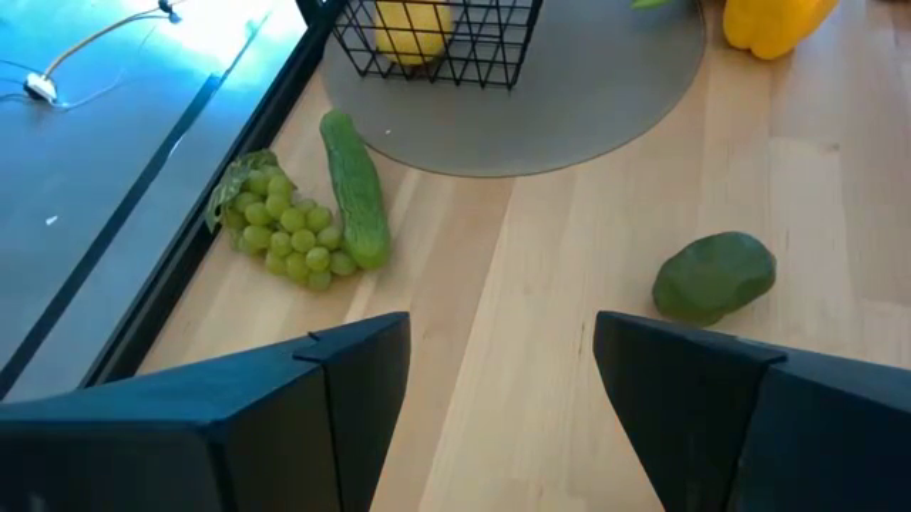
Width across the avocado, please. 5.1 cm
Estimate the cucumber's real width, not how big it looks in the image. 3.9 cm
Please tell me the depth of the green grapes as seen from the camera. 34.1 cm
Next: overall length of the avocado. 7.4 cm
